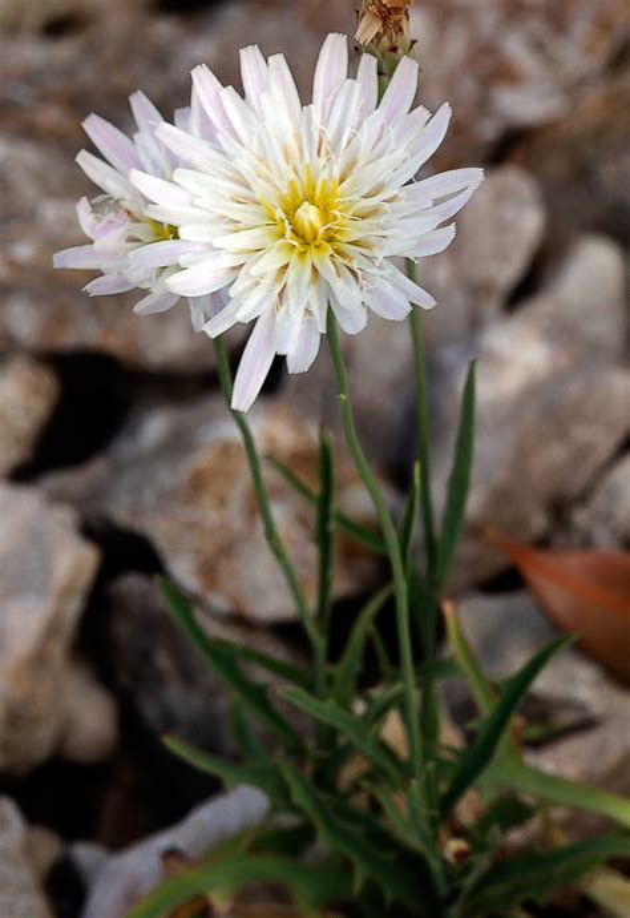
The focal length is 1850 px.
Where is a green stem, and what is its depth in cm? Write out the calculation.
Position in the image: (427, 523)
Edge pixels: (415, 264), (431, 747)
Span in the image = sqrt((431 - 415)**2 + (747 - 264)**2) = 483 px
True span ~ 6.8 cm
Distance = focal length * true span / span in the image = 1850 * 6.8 / 483 = 26.0 cm
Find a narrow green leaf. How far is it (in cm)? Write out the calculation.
Position in the image: (456, 486)
Edge pixels: (440, 590), (475, 366)
Span in the image = sqrt((475 - 440)**2 + (590 - 366)**2) = 227 px
True span ~ 3.1 cm
Distance = focal length * true span / span in the image = 1850 * 3.1 / 227 = 25.3 cm
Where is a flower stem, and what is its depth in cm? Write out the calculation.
Position in the image: (391, 546)
Edge pixels: (331, 310), (419, 777)
Span in the image = sqrt((419 - 331)**2 + (777 - 310)**2) = 475 px
True span ~ 5.4 cm
Distance = focal length * true span / span in the image = 1850 * 5.4 / 475 = 21.0 cm
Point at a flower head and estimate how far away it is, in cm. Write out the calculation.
Position in the image: (303, 202)
Edge pixels: (205, 327), (418, 67)
Span in the image = sqrt((418 - 205)**2 + (327 - 67)**2) = 336 px
True span ~ 3.6 cm
Distance = focal length * true span / span in the image = 1850 * 3.6 / 336 = 19.8 cm
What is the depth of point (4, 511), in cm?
32.5
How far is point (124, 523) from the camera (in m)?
0.330
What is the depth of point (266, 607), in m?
0.323
